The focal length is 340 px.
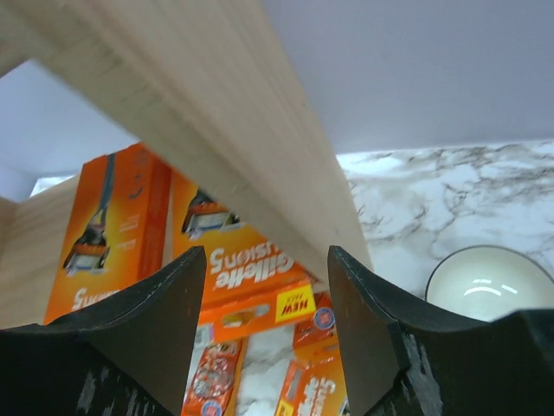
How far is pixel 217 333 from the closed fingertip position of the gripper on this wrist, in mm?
106

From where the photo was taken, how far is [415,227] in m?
0.431

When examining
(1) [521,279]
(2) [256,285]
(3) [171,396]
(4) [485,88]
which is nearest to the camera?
(3) [171,396]

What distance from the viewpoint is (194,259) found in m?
0.129

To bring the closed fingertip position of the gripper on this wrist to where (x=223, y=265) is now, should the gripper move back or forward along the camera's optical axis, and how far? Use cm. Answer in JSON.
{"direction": "forward", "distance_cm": 8.8}

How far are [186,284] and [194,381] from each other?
0.375 m

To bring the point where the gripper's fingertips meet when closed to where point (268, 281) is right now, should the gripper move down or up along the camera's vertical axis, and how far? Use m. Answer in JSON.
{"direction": "down", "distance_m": 0.026}

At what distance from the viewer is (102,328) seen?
65 millimetres

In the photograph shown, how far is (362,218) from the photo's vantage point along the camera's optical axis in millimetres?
464

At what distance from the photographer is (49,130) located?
0.614 m

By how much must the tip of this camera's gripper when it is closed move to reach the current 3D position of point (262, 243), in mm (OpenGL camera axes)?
(-5, -3, -82)

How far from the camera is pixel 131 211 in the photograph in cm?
29.9

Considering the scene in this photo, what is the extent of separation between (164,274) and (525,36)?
1.225 feet

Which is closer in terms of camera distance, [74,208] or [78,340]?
[78,340]

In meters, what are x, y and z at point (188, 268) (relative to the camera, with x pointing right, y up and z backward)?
(-0.032, -0.021, -0.120)

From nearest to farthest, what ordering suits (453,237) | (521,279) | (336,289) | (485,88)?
(336,289)
(521,279)
(485,88)
(453,237)

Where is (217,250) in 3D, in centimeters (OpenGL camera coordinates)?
(-4.4, -2.9, -24.5)

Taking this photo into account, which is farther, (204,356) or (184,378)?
(204,356)

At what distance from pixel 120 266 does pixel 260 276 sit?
5.14 inches

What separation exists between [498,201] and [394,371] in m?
0.419

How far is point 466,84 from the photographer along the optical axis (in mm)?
367

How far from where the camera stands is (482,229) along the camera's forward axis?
398 mm

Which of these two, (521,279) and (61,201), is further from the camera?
(61,201)

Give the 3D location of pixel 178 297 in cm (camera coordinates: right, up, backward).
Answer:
(-3.2, -2.8, -10.9)

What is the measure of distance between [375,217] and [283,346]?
0.207 metres

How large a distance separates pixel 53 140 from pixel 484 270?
742mm

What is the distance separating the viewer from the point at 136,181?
312 mm
